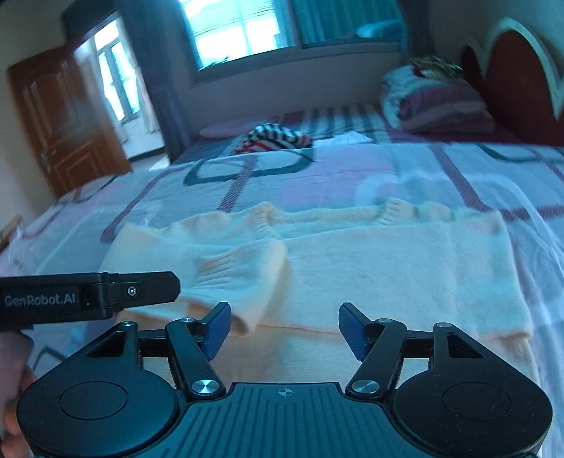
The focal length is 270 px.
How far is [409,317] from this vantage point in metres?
0.179

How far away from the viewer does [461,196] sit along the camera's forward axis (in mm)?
288

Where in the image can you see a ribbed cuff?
[246,278]

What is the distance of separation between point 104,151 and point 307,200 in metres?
2.725

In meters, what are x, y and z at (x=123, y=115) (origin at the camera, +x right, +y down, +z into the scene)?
(-2.594, -1.887, 3.640)

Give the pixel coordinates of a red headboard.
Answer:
[522,85]

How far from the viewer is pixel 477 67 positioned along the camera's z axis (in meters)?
1.102

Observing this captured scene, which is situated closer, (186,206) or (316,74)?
(186,206)

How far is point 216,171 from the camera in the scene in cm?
49.4

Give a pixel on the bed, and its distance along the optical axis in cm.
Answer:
[359,172], 37.8 cm

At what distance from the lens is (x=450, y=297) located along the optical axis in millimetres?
177

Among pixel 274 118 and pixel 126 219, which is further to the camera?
pixel 274 118

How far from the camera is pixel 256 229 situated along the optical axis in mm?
315

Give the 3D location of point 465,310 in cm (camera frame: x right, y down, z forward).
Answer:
(13.6, 6.0, 16.3)

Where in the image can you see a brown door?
(63, 121)

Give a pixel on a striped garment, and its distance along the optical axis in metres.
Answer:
(275, 138), 0.932 metres

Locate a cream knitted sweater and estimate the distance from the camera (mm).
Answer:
(377, 267), 227 mm

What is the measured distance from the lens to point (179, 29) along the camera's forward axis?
5.180ft

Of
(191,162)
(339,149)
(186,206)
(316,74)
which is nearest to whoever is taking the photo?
(186,206)

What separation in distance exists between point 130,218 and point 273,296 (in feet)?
1.136

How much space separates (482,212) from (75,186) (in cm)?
273.8

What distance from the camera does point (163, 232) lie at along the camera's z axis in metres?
0.347

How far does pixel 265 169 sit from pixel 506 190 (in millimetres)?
378
